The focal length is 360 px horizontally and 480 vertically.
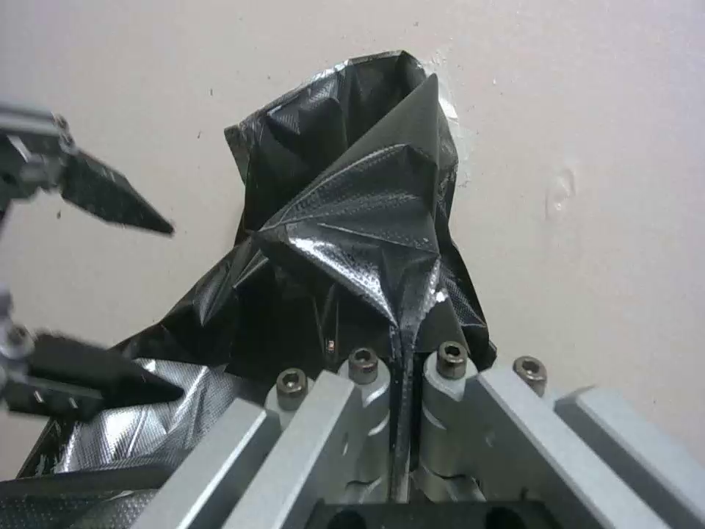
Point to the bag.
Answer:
(352, 221)

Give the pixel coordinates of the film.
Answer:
(400,344)

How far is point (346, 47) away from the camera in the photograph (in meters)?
0.377
